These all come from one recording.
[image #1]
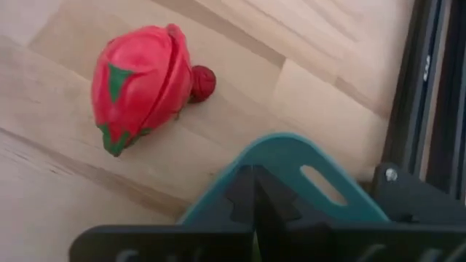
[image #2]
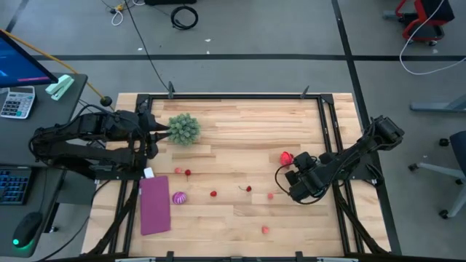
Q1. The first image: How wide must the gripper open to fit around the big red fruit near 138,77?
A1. About 2.1 inches across.

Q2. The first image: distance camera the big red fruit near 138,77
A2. Maybe 4.4 inches.

